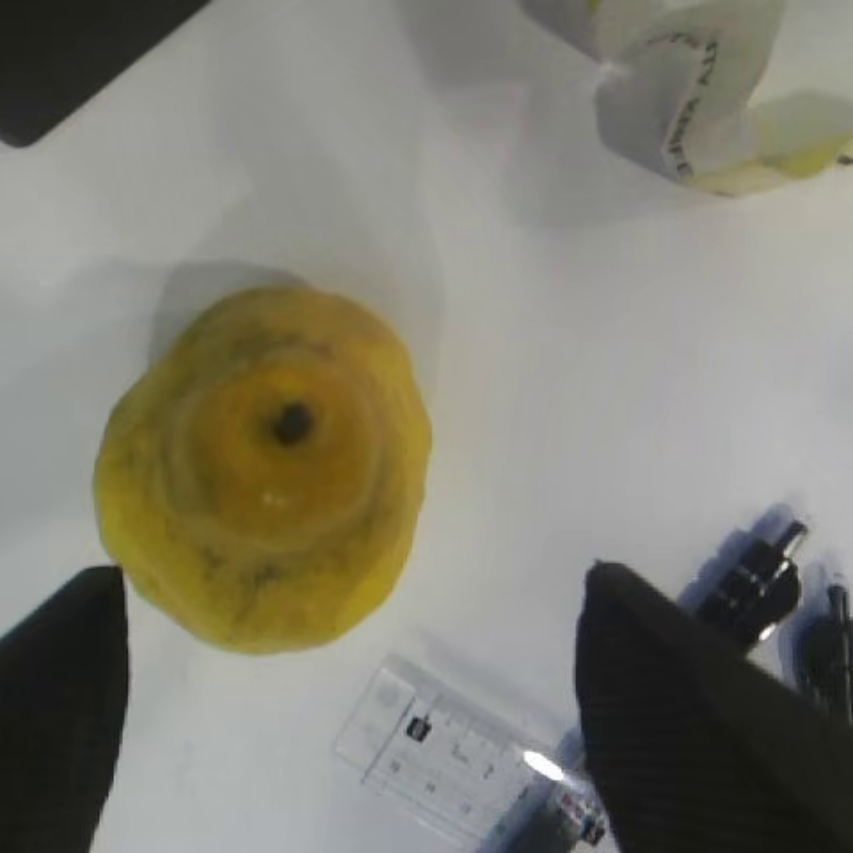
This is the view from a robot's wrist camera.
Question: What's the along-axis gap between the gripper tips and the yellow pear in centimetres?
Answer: That'd be 1.5 cm.

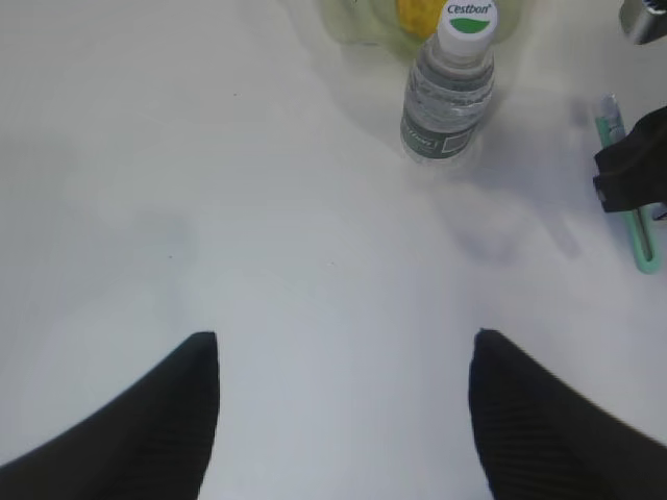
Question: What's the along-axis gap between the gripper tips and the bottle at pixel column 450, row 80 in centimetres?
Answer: That'd be 23.9 cm.

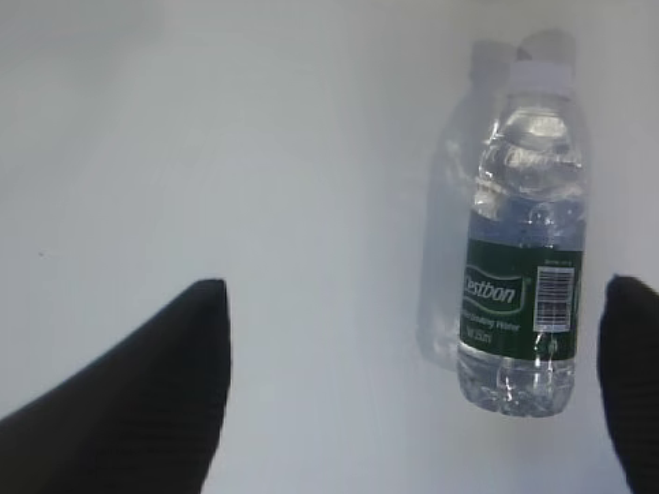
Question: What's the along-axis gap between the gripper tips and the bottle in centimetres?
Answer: That'd be 19.0 cm.

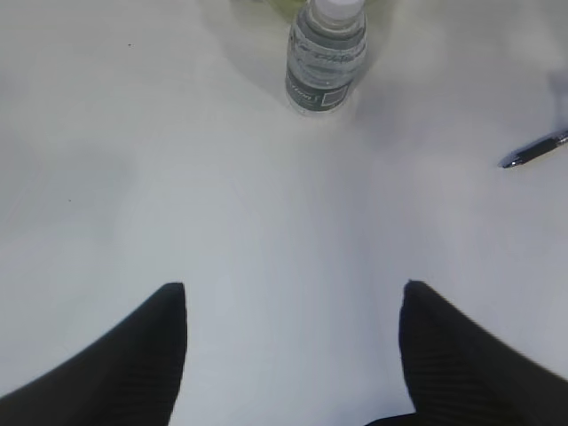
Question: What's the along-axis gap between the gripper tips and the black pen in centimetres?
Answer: That'd be 31.6 cm.

